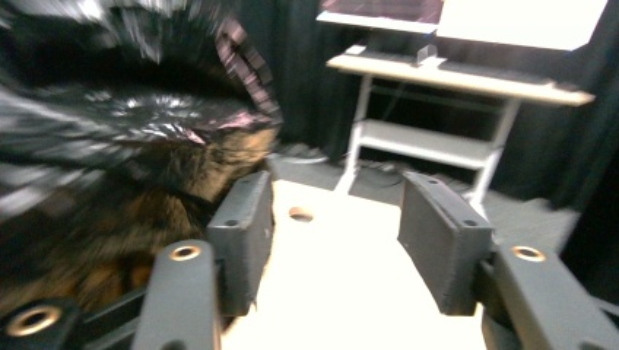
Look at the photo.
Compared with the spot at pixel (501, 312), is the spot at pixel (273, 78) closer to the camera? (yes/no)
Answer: No.
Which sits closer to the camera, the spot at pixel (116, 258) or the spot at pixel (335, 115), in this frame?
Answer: The spot at pixel (116, 258).
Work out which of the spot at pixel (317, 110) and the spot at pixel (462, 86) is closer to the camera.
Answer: The spot at pixel (462, 86).
